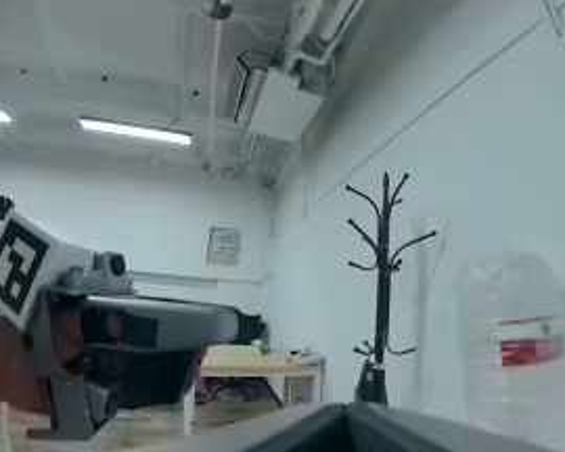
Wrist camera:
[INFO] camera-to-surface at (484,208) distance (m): 1.0
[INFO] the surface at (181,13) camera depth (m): 2.7
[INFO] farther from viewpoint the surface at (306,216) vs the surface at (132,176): surface at (132,176)
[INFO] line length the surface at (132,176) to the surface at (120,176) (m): 0.2
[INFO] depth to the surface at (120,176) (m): 4.7
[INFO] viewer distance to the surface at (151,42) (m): 3.0
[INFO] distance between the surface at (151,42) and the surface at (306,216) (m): 2.4
